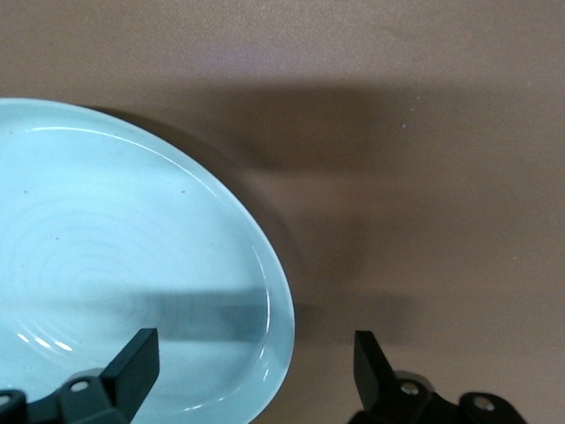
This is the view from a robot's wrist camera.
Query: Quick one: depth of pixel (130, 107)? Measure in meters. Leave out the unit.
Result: 0.133
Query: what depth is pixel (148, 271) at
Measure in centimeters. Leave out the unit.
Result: 15.9
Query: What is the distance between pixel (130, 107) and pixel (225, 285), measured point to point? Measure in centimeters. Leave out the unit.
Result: 8.5
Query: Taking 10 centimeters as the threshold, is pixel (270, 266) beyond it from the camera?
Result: yes
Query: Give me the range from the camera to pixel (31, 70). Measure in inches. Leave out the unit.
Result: 5.1
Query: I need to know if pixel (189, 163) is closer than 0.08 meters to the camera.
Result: no
